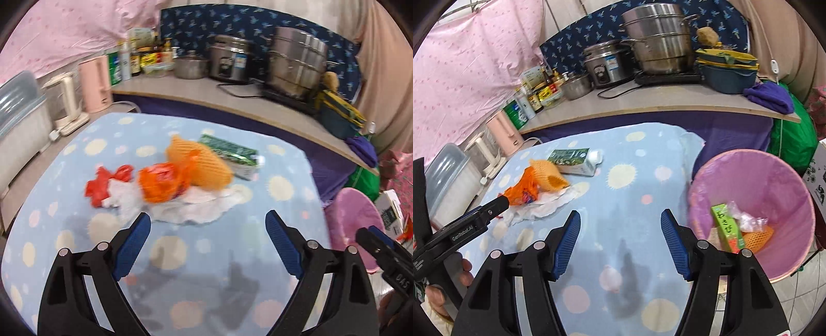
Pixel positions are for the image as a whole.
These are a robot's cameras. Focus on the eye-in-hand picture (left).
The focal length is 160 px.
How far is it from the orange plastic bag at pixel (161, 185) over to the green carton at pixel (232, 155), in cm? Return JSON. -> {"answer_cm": 15}
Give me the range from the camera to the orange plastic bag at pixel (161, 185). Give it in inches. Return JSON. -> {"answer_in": 7}
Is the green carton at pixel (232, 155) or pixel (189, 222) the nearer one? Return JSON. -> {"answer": "pixel (189, 222)"}
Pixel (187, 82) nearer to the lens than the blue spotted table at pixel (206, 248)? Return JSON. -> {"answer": false}
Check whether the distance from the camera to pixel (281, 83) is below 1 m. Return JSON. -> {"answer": true}
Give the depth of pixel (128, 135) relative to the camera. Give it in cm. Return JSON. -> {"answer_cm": 38}
